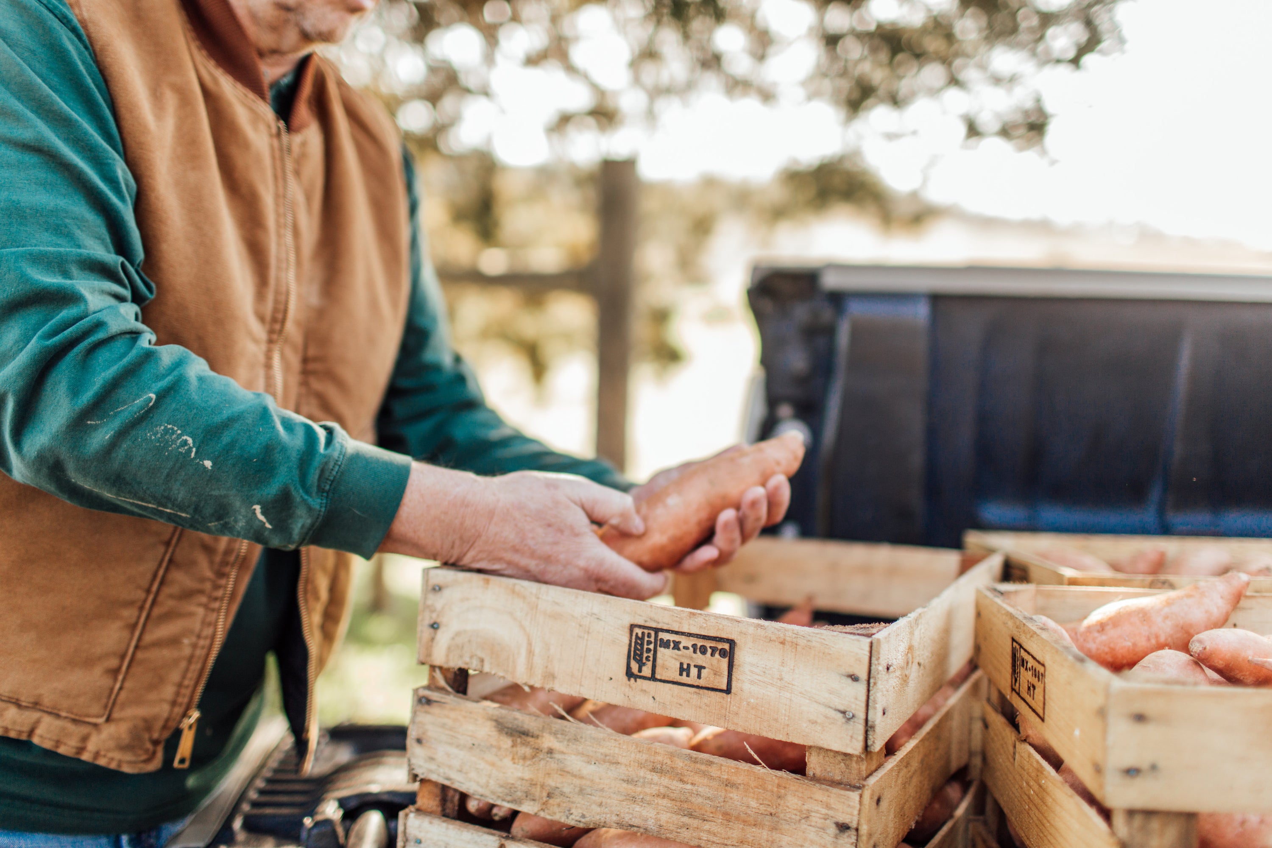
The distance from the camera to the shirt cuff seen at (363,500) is 62.3 centimetres.
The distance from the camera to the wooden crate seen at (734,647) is 59.1 centimetres.
